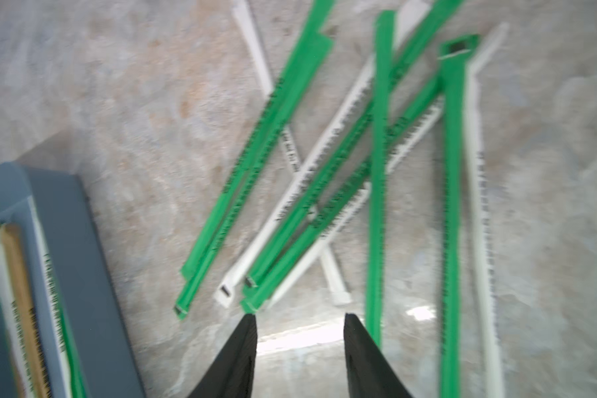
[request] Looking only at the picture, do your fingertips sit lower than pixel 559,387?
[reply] no
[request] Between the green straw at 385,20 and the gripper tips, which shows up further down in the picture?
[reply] the gripper tips
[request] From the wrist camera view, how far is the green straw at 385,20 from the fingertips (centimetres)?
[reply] 18.1
